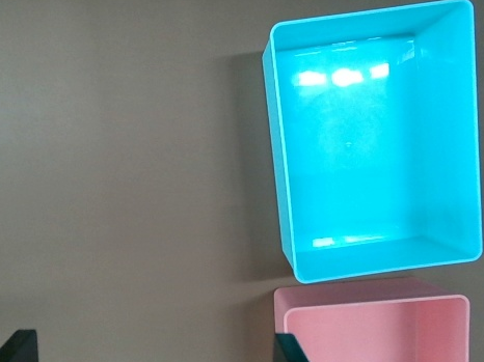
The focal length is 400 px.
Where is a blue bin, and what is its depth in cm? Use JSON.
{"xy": [371, 89], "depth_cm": 58.0}
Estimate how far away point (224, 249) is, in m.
0.60
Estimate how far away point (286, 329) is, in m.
0.52
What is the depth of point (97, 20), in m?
0.56
